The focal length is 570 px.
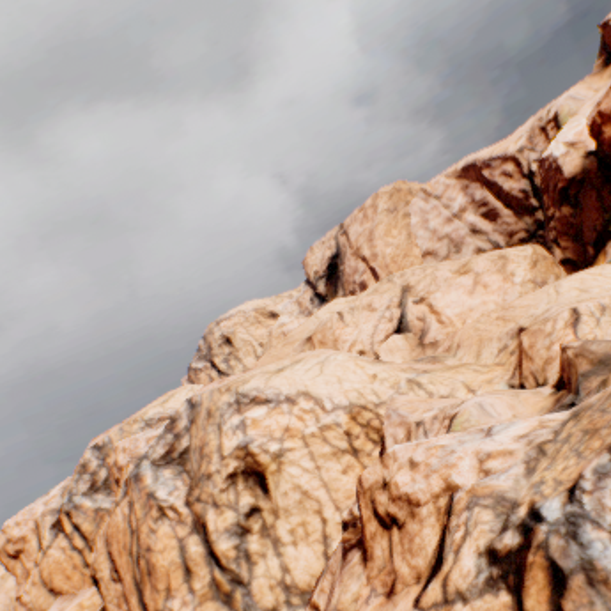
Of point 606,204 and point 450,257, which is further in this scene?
point 450,257

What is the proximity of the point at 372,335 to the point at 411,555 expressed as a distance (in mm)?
33706

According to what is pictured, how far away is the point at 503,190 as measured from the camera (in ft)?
228

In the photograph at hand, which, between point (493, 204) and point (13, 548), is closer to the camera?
point (13, 548)

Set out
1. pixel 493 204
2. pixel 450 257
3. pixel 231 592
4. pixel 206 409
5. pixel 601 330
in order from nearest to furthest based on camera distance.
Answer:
pixel 601 330, pixel 231 592, pixel 206 409, pixel 493 204, pixel 450 257

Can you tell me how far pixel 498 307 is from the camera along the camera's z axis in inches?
1467

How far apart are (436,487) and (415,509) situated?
28.6 inches

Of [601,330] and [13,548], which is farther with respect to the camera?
[13,548]

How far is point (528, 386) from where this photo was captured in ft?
78.2

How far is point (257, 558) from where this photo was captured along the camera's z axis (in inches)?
1018

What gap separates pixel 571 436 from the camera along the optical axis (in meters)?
9.76

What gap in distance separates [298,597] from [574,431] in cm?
1922

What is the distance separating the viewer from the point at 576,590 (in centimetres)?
710

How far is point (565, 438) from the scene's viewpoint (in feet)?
32.6

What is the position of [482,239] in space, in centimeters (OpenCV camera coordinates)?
(2389, -867, 7415)

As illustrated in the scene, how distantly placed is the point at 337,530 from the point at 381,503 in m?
12.8

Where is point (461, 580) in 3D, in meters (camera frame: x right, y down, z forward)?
(2.80, 4.95, 9.40)

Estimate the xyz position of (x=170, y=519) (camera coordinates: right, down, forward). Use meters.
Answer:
(-6.45, 10.70, 28.63)

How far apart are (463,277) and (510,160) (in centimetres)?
3205

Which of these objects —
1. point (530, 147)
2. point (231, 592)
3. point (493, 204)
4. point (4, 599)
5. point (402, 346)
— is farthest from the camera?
point (493, 204)

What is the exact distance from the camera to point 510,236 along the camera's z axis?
70044mm

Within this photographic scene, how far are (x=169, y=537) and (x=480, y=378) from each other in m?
17.3

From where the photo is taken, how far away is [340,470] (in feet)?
85.2
